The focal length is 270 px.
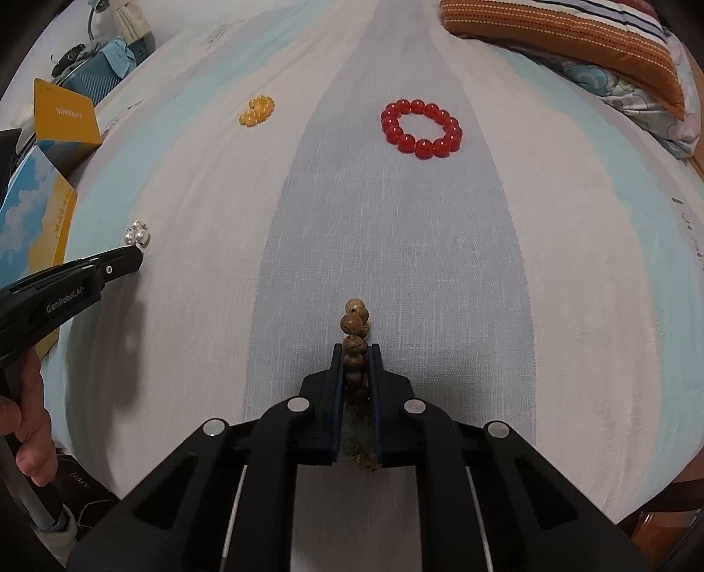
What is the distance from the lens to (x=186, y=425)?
0.108 m

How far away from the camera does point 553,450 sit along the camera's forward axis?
96 mm

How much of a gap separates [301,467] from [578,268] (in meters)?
0.199

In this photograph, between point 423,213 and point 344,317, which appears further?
point 423,213

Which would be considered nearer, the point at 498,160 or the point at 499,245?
the point at 499,245

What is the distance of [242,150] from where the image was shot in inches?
7.47

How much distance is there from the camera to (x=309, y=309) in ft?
0.438

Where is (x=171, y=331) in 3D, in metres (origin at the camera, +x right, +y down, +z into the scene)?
(-0.110, 0.026, 0.129)

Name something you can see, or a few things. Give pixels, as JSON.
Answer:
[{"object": "brown wooden bead bracelet", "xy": [354, 324]}, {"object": "red bead bracelet", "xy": [420, 127]}]

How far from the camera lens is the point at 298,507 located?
0.306ft

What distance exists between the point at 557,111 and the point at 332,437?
0.421 m

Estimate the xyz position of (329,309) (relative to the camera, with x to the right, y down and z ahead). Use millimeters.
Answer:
(-15, 11, 133)

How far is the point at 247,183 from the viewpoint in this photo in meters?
0.171

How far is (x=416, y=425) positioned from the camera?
66 millimetres

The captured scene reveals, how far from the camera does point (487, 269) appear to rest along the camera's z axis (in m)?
0.139

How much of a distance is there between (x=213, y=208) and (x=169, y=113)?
286 millimetres

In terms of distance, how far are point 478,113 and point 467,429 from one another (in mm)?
269

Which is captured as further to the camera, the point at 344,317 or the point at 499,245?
the point at 499,245
